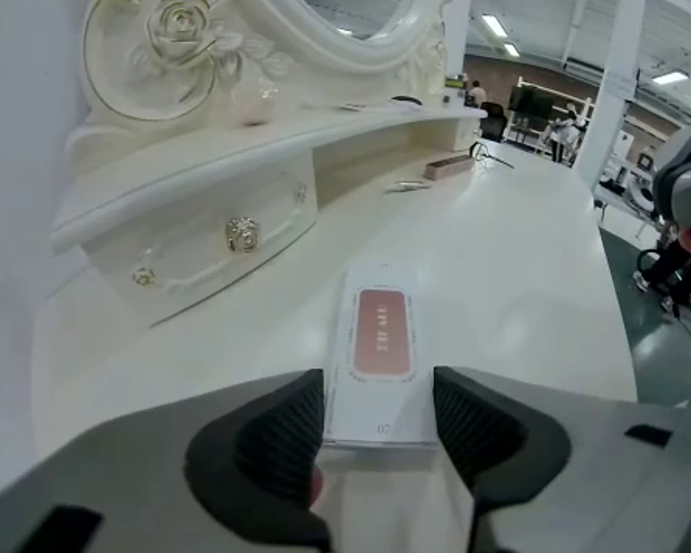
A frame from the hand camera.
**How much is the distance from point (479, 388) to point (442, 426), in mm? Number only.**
31

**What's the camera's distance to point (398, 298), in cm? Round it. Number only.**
15

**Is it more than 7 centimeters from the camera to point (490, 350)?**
yep

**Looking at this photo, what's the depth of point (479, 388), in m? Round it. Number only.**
0.07

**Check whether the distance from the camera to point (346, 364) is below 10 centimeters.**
nope

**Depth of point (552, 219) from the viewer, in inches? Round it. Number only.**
9

